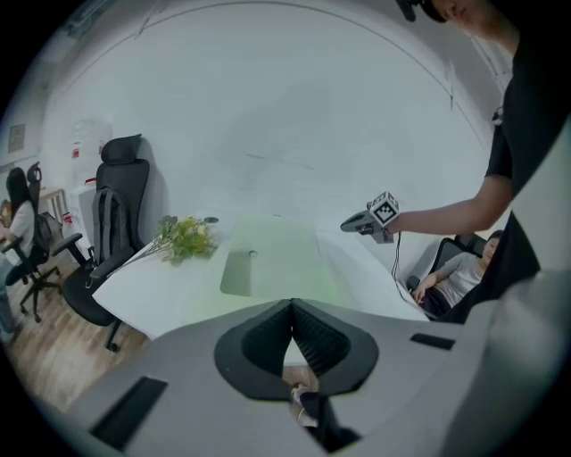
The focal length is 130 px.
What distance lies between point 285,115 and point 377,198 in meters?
0.528

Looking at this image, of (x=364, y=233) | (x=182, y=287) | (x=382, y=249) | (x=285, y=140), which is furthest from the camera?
(x=382, y=249)

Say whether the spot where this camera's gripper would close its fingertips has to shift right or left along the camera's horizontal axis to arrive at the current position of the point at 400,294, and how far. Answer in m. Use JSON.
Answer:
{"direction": "right", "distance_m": 0.397}

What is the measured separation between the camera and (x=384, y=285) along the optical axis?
406 mm

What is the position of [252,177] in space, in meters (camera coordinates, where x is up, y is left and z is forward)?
(0.252, 0.164, 0.615)

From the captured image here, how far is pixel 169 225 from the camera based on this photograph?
319 mm

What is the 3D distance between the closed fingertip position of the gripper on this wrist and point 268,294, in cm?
21.1

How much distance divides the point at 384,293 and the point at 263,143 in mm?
770

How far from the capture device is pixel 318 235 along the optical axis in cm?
68.9

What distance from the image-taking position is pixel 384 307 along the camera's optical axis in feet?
1.015

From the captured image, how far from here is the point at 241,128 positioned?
1.699 ft

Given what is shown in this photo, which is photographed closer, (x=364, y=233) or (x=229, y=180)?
(x=364, y=233)

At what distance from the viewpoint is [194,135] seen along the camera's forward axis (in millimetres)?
507

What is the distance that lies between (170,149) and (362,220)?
0.949 metres

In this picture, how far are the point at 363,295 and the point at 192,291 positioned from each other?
0.430 metres

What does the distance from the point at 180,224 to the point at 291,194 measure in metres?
0.494

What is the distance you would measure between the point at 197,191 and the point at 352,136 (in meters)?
0.839

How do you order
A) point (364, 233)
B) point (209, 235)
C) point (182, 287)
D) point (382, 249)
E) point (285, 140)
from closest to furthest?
point (182, 287)
point (209, 235)
point (364, 233)
point (285, 140)
point (382, 249)

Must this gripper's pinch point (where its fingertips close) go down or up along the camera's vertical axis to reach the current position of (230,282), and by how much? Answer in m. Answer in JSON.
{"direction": "down", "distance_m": 0.071}

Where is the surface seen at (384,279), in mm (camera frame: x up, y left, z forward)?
(-196, -380, 436)

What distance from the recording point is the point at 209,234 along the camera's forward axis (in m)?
0.365

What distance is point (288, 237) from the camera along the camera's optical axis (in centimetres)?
53.6

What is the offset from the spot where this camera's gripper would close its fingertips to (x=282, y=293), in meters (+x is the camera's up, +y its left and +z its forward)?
(-0.100, 0.017, 0.194)

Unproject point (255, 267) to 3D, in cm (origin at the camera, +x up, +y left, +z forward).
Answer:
(-10.7, 8.6, 36.6)

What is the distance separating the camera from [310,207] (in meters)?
0.692

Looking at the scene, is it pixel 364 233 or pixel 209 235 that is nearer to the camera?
pixel 209 235

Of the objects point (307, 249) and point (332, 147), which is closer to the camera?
point (307, 249)
